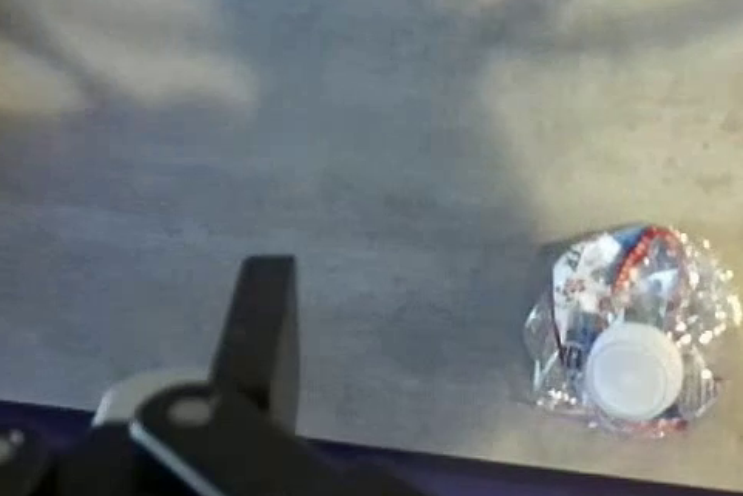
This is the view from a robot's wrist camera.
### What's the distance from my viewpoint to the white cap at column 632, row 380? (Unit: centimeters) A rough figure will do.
About 34cm

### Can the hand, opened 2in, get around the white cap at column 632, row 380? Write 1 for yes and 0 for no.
1

